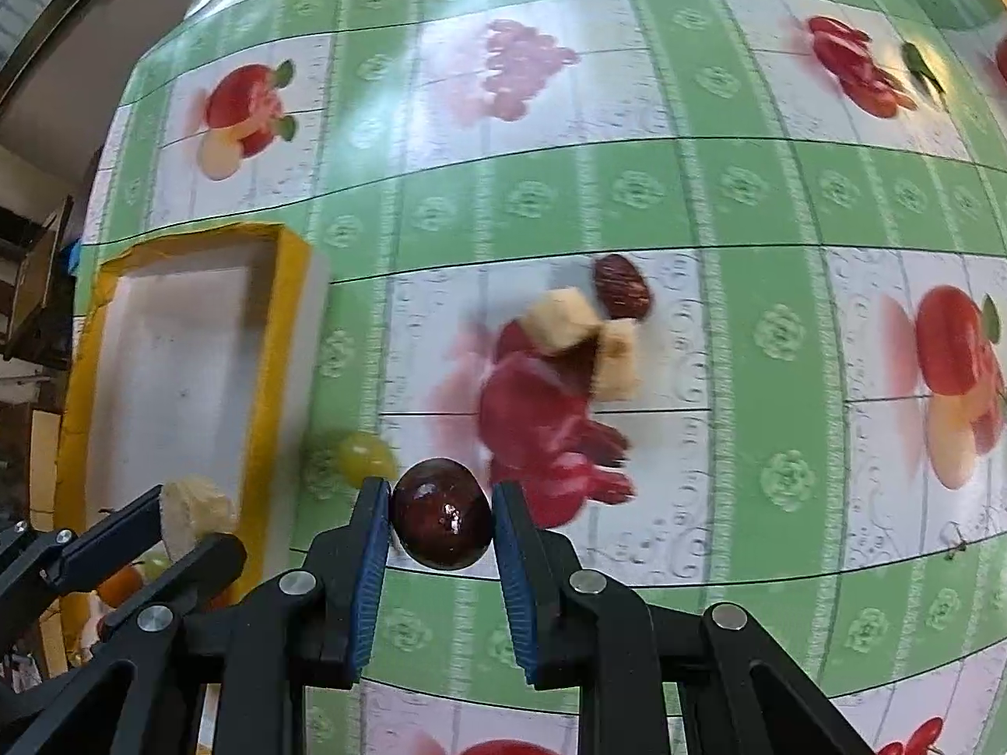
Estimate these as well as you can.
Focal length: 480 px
1. Camera-relative depth: does the date move closer or farther to get to the dark grape seen at (443, 513)? Format: JSON
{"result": "closer"}
2. If the robot picked up the date, which way would it have to carry it in the image to reach the green grape seen at (359, 453), down or up? Format: JSON
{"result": "down"}
3. In the photo, is the green grape seen at (359, 453) further right or further left than the date? Format: JSON
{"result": "left"}
